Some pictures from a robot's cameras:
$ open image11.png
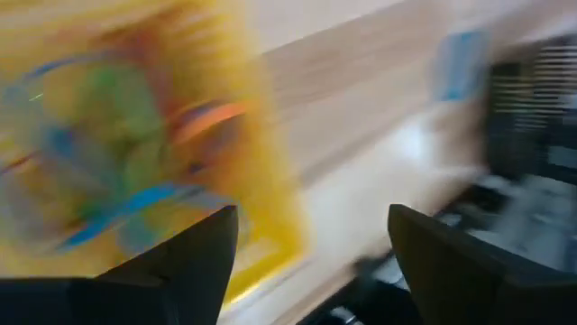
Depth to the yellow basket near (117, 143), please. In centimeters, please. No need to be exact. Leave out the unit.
15

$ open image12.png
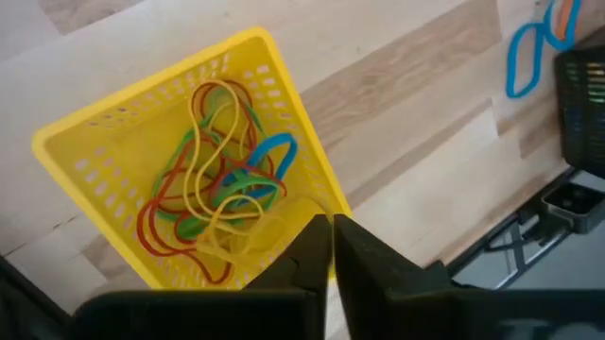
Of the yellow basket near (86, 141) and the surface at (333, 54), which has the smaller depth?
yellow basket near (86, 141)

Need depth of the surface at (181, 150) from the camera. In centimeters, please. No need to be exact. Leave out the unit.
19

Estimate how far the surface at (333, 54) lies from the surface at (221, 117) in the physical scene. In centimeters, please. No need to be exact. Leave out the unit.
9

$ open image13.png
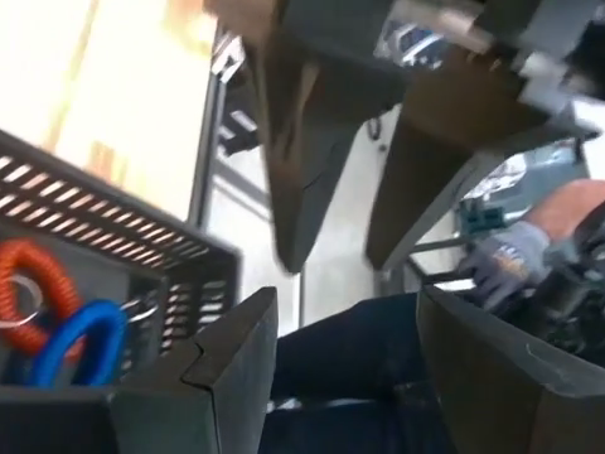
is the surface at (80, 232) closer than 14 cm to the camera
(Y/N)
N

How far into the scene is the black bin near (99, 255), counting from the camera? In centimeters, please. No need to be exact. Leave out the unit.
23

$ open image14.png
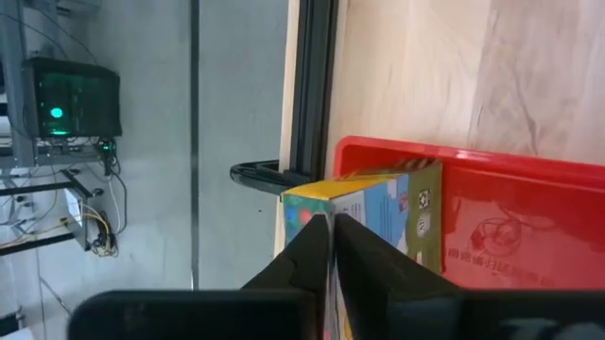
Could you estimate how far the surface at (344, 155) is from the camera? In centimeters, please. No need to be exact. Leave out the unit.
16

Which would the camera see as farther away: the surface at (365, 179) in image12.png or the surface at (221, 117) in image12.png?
surface at (365, 179) in image12.png

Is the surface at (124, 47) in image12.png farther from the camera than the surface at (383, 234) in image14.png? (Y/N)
Y

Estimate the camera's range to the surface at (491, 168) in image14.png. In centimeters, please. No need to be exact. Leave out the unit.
16

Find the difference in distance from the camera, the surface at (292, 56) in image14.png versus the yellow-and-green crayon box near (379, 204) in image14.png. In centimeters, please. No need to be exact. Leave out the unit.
10

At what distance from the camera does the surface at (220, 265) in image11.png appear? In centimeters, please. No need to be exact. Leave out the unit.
9

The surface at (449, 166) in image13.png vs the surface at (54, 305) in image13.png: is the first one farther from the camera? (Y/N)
N

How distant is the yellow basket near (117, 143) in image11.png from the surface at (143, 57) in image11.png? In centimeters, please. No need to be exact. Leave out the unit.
5

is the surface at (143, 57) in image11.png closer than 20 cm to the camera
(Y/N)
Y

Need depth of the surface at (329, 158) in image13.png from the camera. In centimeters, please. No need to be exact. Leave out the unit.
11

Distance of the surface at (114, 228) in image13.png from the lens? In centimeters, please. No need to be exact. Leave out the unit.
21

